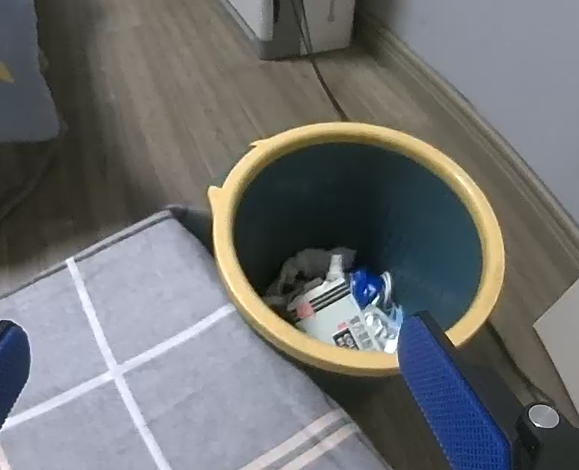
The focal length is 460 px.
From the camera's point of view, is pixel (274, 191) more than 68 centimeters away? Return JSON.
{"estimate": false}
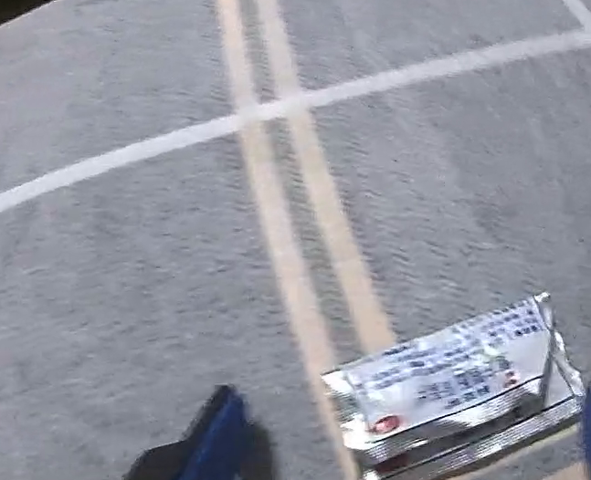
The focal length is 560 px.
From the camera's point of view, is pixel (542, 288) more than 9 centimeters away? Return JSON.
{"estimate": true}
